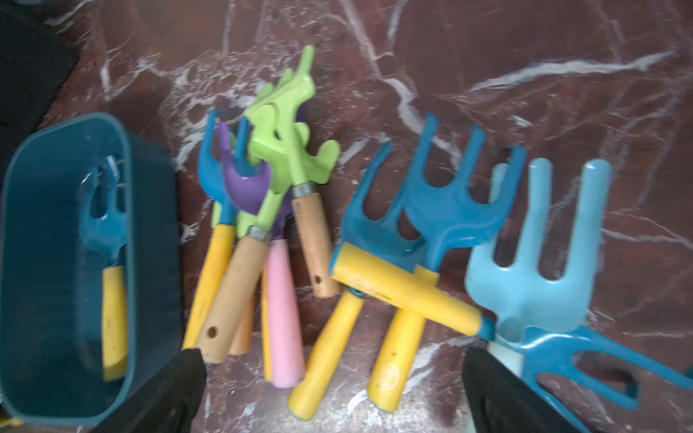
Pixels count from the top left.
How far off is pixel (584,411) from whoever took this picture, in inches?

About 8.0 inches

Which is the far one, pixel (52,192) or pixel (3,387)?

Pixel (52,192)

How far off is pixel (90,18) from whoever took this picture, in inches?

About 13.3 inches

Give me the depth of pixel (453,242). Use inches.

About 8.2 inches

Find the depth of pixel (500,195). Use inches.

About 8.0 inches

Tell me the distance from the camera to pixel (513,43). Use inches.

About 9.0 inches

